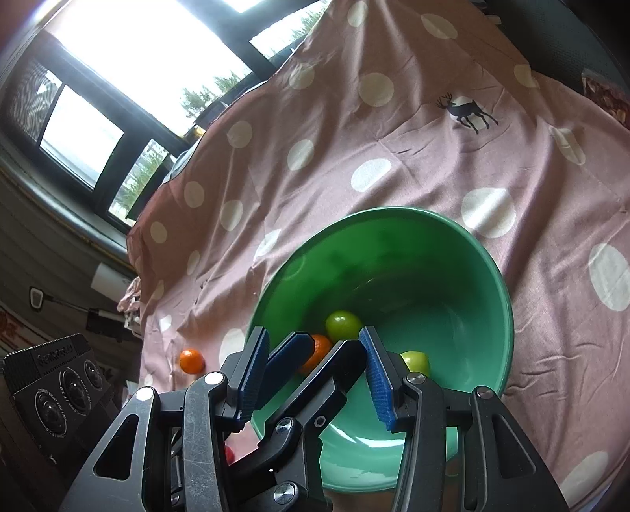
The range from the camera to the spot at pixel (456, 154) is 0.248m.
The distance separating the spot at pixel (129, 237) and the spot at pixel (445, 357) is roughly 0.873m.
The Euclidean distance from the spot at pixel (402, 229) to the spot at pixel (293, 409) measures 0.157m.
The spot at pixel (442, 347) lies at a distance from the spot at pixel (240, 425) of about 0.166m.
